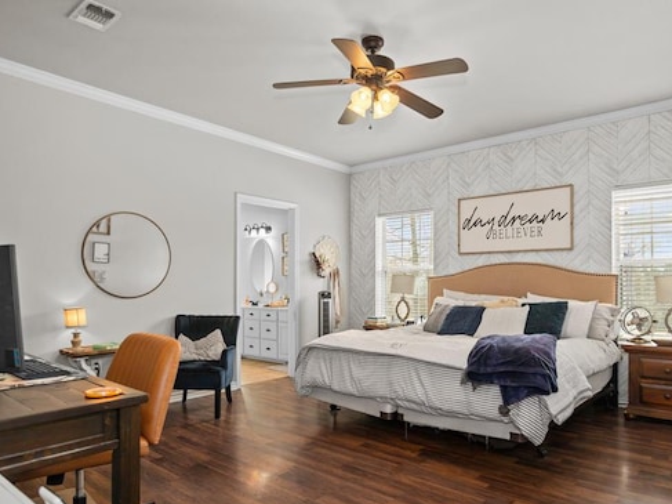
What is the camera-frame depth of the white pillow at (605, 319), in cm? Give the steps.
Opposite edges: (608, 303), (601, 340)
Real size parallel to the image plane ≈ 33.7 cm
Size in the image = √((608 − 601)² + (340 − 303)²) = 38 px
Focal length ≈ 490 px
Distance from the camera = focal length × real size / size in the image = 490 × 33.7 / 38 = 434.6 cm
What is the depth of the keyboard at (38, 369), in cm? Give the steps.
Opposite edges: (10, 374), (74, 374)
Real size parallel to the image plane ≈ 25.7 cm
Size in the image = 74 − 10 = 64 px
Distance from the camera = focal length × real size / size in the image = 490 × 25.7 / 64 = 196.8 cm
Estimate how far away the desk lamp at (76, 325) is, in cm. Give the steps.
Opposite edges: (74, 306), (74, 348)
Real size parallel to the image plane ≈ 33.2 cm
Size in the image = 348 − 306 = 42 px
Distance from the camera = focal length × real size / size in the image = 490 × 33.2 / 42 = 387.3 cm
